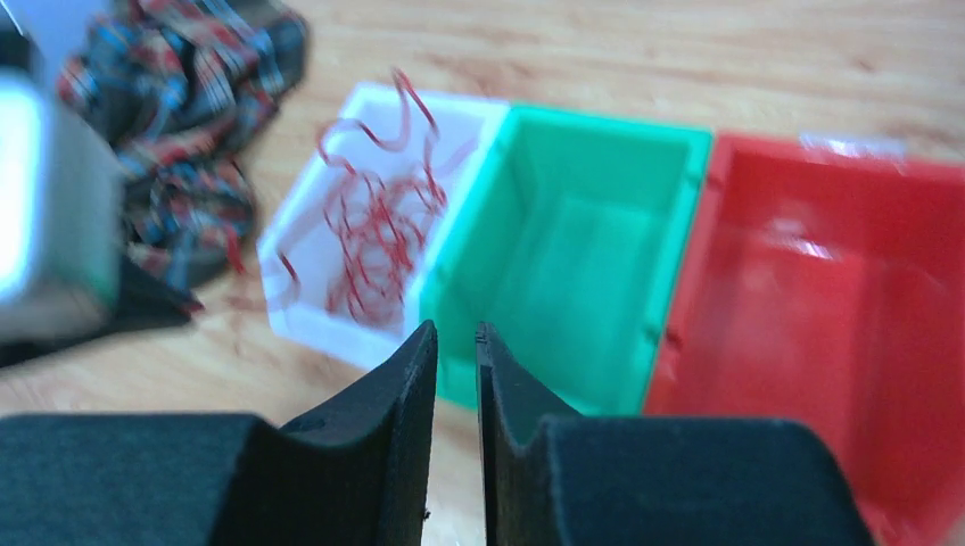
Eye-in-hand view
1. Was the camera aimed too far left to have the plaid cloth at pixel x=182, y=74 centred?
no
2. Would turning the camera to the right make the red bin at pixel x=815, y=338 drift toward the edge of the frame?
no
